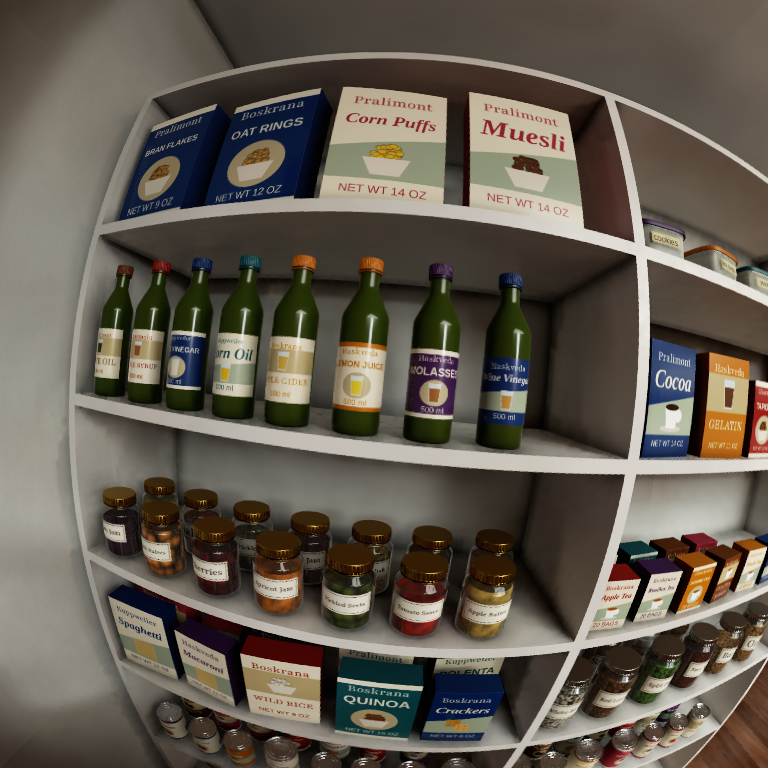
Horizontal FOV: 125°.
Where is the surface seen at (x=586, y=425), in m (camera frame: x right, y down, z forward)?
(0.335, 0.069, 0.513)

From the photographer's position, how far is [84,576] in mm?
474

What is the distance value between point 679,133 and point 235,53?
46.78 inches

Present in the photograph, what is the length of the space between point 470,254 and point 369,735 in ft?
2.89

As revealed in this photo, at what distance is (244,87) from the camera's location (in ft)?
1.51

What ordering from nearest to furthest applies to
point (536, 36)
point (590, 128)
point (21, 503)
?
point (21, 503), point (590, 128), point (536, 36)

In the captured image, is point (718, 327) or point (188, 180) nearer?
point (188, 180)

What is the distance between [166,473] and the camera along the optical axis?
2.379 feet

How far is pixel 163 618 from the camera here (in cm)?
46.6

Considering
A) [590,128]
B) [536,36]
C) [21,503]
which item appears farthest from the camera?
[536,36]

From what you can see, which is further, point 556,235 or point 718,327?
point 718,327

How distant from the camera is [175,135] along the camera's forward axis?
0.45 metres

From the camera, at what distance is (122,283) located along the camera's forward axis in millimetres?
475

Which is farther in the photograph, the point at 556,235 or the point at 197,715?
the point at 197,715

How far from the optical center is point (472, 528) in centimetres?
72.0

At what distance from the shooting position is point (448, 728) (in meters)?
0.41

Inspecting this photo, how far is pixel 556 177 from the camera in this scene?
1.326ft

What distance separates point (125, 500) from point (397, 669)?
21.88 inches

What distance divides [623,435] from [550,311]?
38.7cm

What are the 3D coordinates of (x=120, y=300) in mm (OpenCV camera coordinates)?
(-448, -142, 469)

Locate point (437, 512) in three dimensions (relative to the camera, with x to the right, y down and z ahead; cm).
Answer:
(11.7, 28.0, 72.6)

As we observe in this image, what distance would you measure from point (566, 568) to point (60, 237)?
106.2 cm

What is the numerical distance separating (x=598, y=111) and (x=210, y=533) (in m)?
0.96
